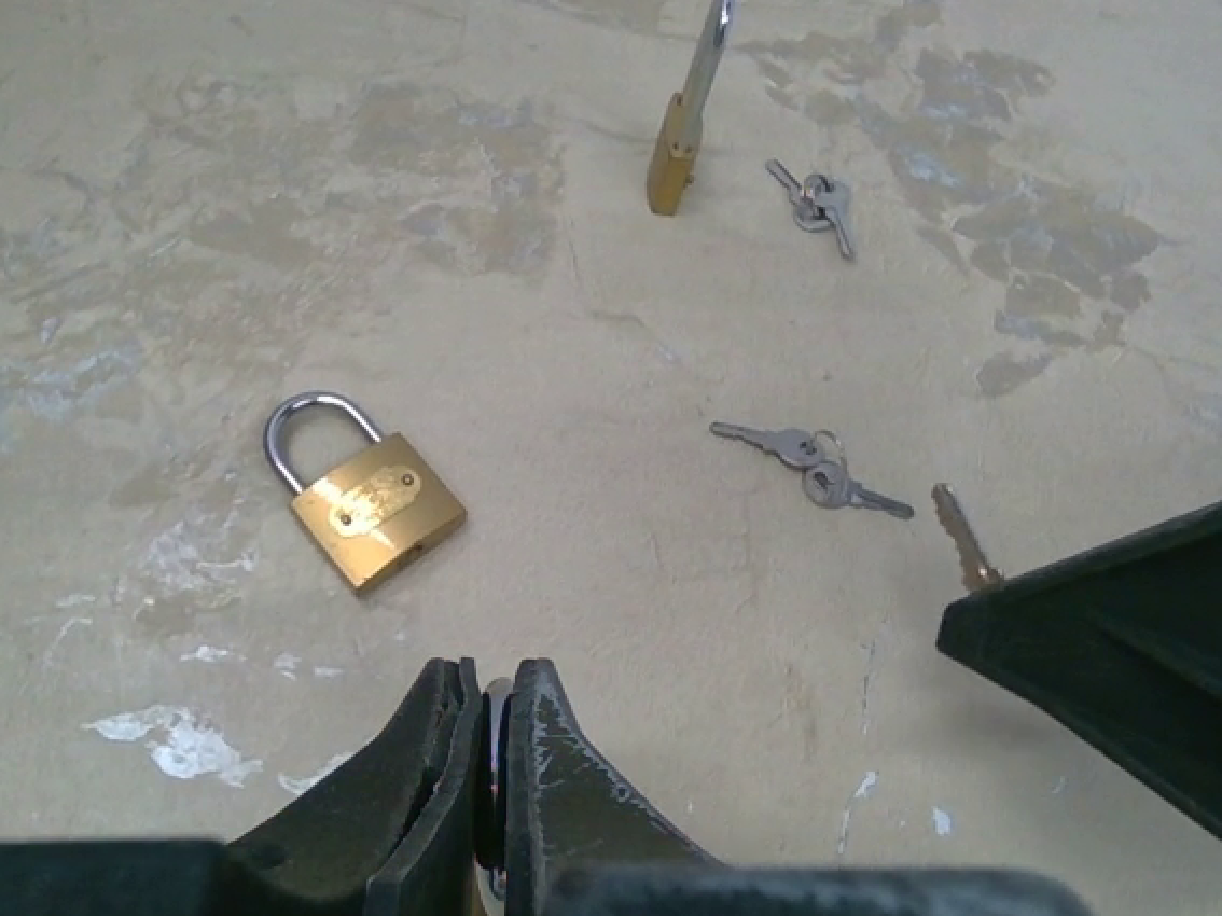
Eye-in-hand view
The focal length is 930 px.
If you measured straight from the padlock at pixel (378, 511) to the steel shackle at pixel (302, 399) with a ruler, what would you get? A rough figure will do.
=> The distance is about 4 cm.
How far does the padlock at pixel (378, 511) lie from the point of view of this shot? A rough figure will do.
=> Roughly 25 cm from the viewpoint.
How much jaw opening does the padlock at pixel (378, 511) require? A rough figure will do.
=> Probably around 4 cm.
